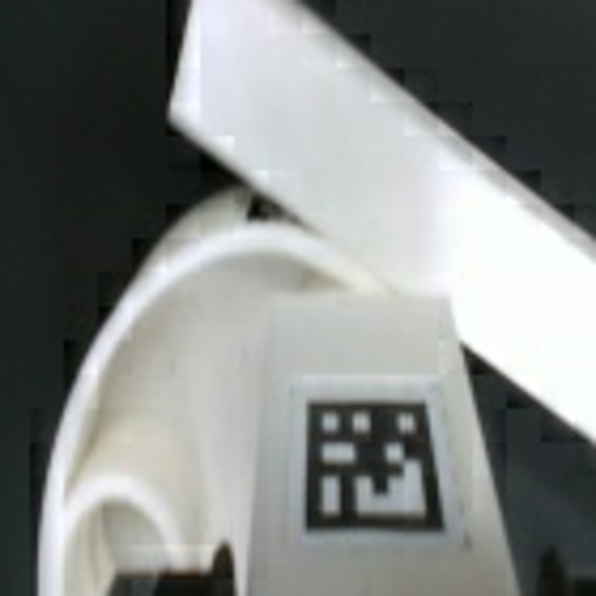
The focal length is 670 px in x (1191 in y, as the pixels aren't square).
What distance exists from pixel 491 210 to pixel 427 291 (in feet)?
0.05

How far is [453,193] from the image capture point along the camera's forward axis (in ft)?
0.44

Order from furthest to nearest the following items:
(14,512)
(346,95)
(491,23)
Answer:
1. (14,512)
2. (491,23)
3. (346,95)

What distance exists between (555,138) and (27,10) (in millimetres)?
130

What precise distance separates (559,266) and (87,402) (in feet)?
0.34

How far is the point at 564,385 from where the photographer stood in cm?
14.0

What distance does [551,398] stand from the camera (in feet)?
0.46

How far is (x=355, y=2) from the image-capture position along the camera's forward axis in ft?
0.53

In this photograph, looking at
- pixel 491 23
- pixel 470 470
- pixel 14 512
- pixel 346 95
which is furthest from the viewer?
pixel 14 512

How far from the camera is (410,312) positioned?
0.14m

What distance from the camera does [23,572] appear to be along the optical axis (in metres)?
0.19

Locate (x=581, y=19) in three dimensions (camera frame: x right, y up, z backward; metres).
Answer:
(0.068, 0.038, -0.158)

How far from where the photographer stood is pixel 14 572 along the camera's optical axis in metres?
0.19

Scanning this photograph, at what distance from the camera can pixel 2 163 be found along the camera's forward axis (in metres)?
0.17

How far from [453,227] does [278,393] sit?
0.162 ft

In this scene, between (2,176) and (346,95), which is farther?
(2,176)

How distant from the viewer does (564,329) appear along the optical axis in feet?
0.45

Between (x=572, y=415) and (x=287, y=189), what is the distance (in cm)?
6.7

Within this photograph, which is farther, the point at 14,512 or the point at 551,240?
the point at 14,512

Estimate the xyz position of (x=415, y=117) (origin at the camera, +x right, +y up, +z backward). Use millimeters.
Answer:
(24, 21, -134)

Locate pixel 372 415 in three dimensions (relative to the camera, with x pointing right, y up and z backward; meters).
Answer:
(0.011, -0.010, -0.101)

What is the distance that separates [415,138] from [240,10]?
3.8cm
